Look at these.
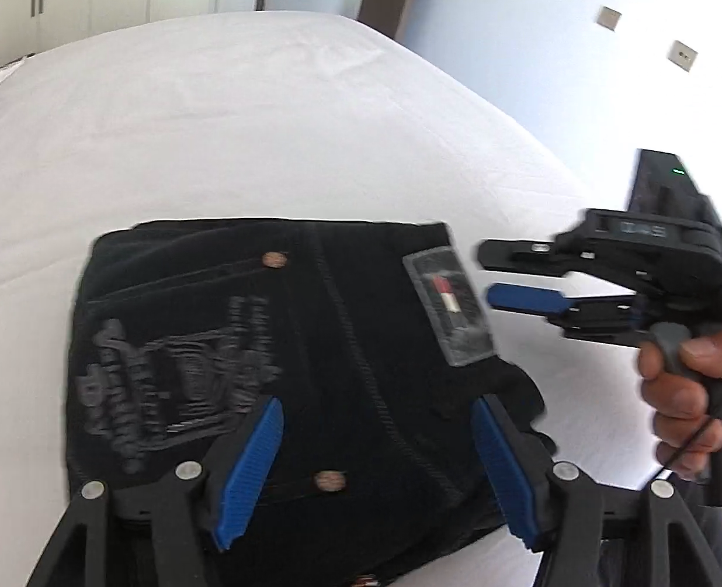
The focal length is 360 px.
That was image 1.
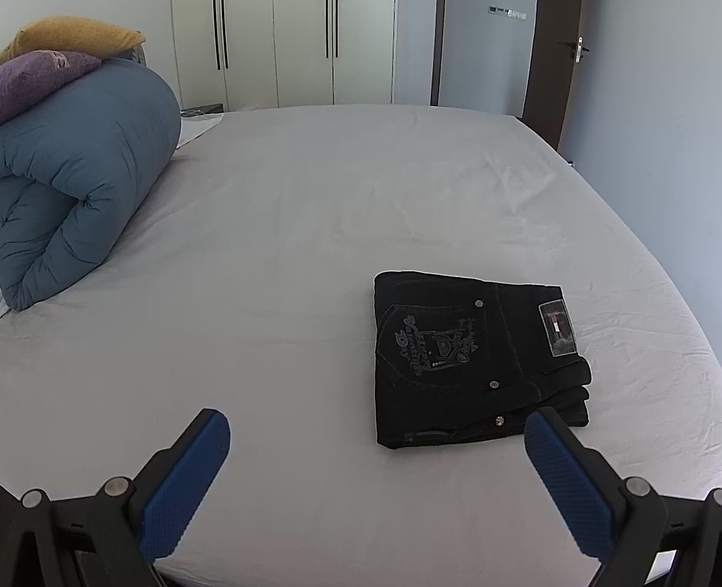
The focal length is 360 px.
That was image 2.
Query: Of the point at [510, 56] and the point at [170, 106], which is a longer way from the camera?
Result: The point at [510, 56].
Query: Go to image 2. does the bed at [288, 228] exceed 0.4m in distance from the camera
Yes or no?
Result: Yes.
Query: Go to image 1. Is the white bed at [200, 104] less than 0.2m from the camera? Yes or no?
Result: No.
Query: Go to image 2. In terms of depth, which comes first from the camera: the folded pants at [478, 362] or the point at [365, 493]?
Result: The point at [365, 493].
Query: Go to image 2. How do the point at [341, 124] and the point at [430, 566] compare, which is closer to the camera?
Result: The point at [430, 566].
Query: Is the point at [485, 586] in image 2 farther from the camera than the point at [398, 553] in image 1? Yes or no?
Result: Yes.
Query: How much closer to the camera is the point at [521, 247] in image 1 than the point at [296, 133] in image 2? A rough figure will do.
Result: 1.04m.
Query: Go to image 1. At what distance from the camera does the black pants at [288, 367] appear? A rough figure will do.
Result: About 0.18m.
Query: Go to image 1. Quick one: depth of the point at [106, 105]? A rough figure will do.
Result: About 0.40m.
